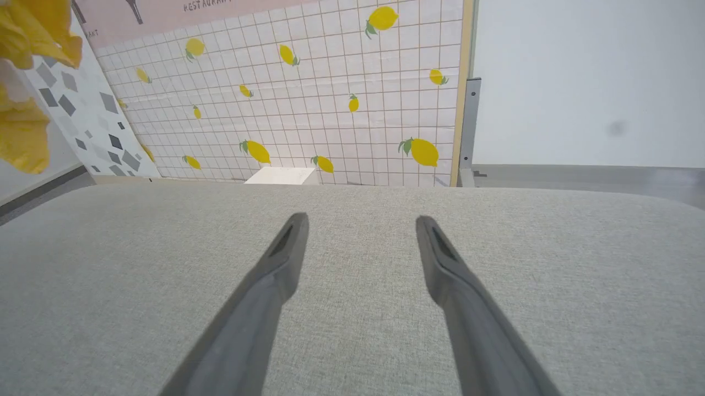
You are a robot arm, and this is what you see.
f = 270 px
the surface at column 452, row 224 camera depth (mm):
284
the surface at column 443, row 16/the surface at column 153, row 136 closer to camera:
surface at column 443, row 16
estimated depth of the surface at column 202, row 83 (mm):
889
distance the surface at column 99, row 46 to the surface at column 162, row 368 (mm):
1244
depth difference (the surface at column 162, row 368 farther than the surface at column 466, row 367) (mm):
118
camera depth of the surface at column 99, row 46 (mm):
914
